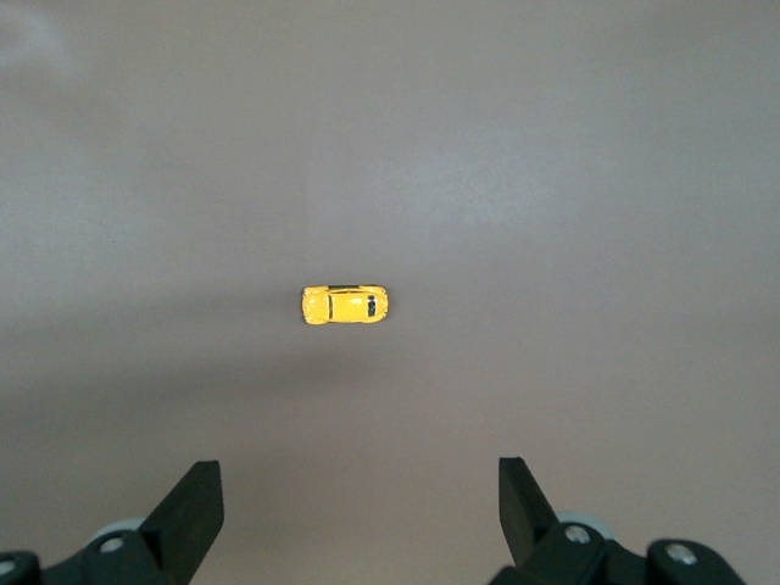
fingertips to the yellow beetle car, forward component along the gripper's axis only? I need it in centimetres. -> 39.7 cm.
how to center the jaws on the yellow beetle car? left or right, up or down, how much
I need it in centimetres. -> Move the gripper 3.1 cm left and 0.3 cm up.
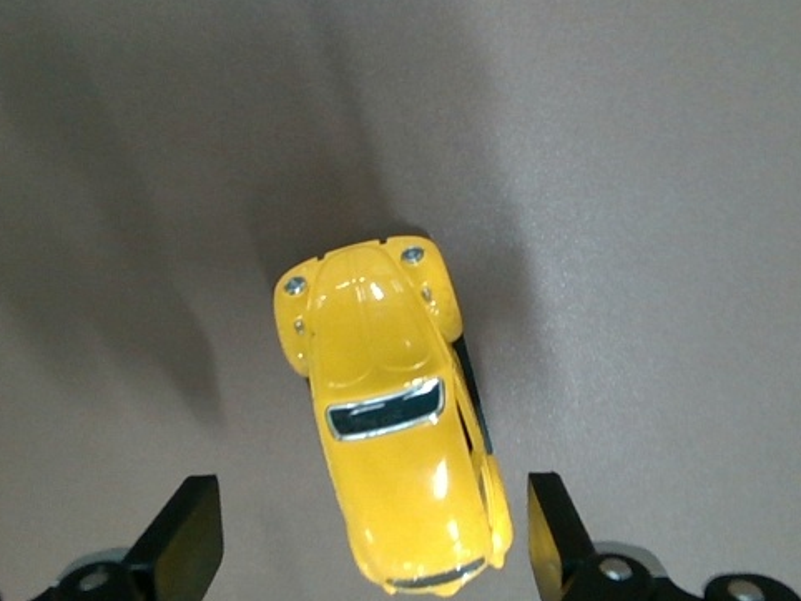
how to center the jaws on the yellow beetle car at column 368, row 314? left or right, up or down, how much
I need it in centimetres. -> Move the gripper 0.0 cm left and 5.0 cm up.
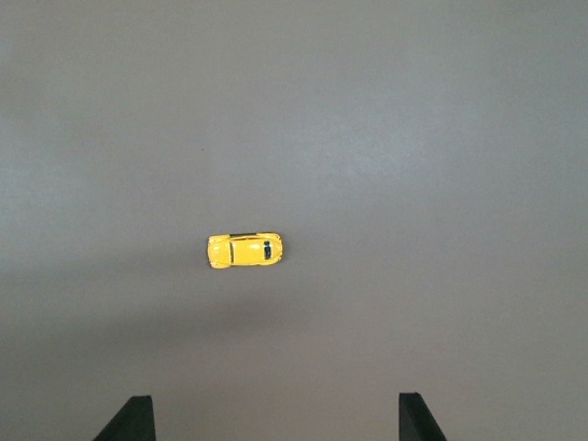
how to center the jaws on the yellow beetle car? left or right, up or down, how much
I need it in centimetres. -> Move the gripper 6.1 cm left and 1.2 cm up.
